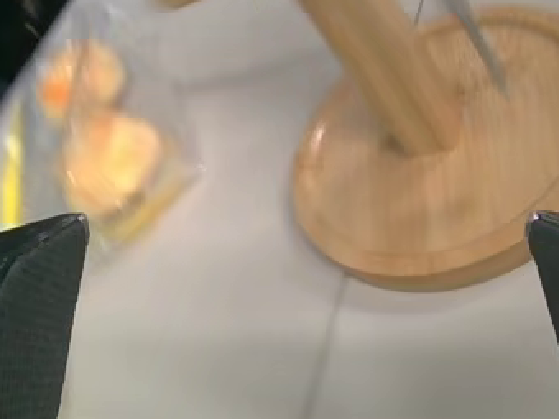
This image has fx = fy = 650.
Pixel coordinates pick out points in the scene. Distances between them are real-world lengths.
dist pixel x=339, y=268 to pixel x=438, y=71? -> 82 millimetres
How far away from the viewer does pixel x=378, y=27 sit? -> 216 millimetres
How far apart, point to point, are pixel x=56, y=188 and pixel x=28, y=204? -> 18 millimetres
